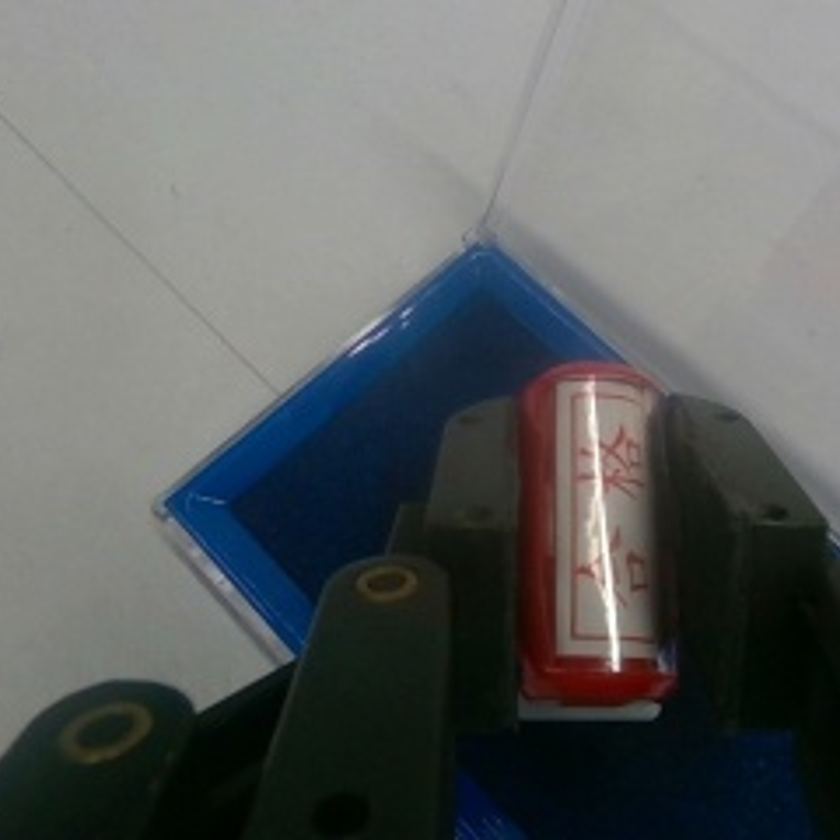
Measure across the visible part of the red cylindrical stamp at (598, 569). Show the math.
Real size ≈ 4.1 cm
Endpoints: (598, 365), (598, 705)
Size in the image = 705 - 365 = 340 px
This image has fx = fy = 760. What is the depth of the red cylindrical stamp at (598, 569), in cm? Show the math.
Distance from the camera = focal length × real size / size in the image = 760 × 4.1 / 340 = 9.2 cm
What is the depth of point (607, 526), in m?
0.089
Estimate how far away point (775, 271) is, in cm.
18.1
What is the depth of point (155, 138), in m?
0.188
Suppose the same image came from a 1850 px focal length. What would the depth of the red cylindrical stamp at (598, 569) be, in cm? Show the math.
Distance from the camera = focal length × real size / size in the image = 1850 × 4.1 / 340 = 22.3 cm
